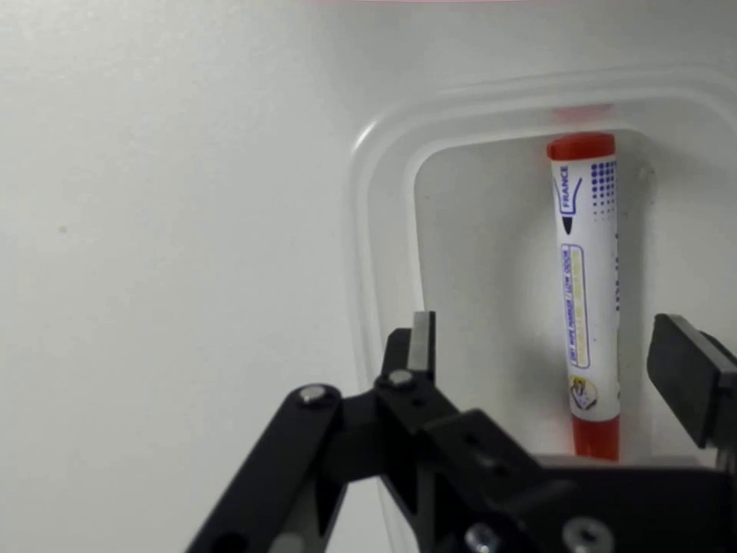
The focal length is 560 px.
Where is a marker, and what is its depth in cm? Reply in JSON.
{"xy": [591, 292], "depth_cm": 18.0}
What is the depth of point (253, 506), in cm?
8.7
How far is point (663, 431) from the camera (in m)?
0.215
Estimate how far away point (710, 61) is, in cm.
18.0
